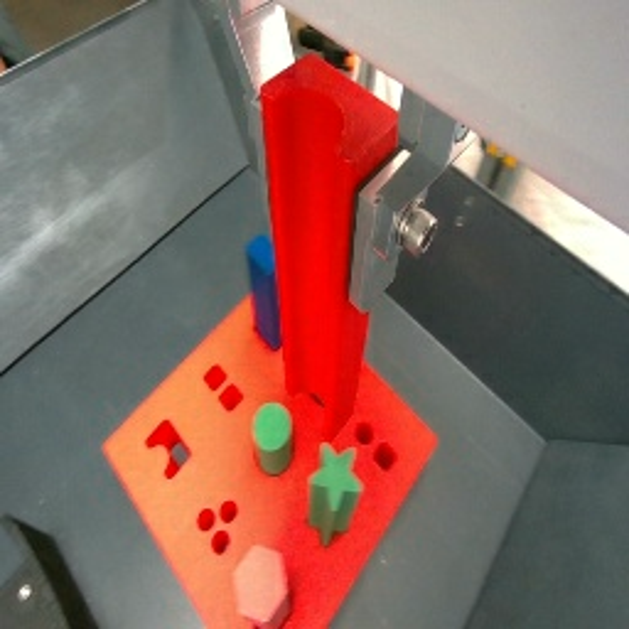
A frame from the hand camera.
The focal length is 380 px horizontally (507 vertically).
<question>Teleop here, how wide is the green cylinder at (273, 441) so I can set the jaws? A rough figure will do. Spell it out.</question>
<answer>thirty-one millimetres</answer>
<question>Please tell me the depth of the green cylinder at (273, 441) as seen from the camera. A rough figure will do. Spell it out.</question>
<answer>three hundred eighteen millimetres</answer>
